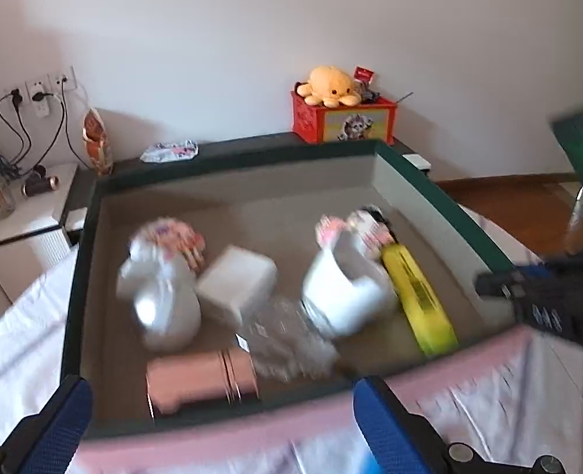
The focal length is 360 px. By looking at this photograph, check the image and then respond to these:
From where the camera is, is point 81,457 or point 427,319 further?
point 427,319

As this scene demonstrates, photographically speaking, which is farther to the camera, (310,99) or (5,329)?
(310,99)

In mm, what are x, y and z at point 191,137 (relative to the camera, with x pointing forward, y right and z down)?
(1231, -349, -366)

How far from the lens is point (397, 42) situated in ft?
4.185

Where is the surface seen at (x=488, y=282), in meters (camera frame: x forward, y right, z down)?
(0.224, 0.140, 0.026)

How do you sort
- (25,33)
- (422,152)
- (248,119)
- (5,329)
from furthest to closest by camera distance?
1. (422,152)
2. (248,119)
3. (25,33)
4. (5,329)

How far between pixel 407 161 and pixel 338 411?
0.238 m

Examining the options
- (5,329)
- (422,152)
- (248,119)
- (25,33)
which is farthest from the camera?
(422,152)

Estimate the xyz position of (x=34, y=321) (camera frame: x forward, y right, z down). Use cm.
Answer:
(22.3, -20.0, 6.3)

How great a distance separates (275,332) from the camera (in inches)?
8.11

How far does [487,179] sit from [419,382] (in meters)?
2.143

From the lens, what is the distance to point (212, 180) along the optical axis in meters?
0.324

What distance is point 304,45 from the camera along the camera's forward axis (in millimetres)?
1173

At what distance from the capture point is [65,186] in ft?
3.127

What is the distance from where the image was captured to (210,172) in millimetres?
320

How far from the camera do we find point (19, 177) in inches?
39.33

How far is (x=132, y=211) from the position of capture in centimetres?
30.8

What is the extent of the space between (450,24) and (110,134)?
1.490 metres

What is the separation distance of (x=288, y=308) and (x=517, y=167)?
2.364 metres

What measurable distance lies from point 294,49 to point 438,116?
0.787 meters

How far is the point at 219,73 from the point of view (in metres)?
1.134

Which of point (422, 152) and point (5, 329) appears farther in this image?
point (422, 152)

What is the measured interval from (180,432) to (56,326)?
6.32 inches
